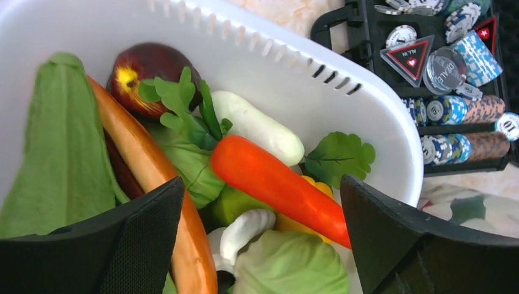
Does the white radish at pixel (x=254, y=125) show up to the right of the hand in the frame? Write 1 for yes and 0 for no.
0
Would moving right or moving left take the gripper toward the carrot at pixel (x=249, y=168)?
left
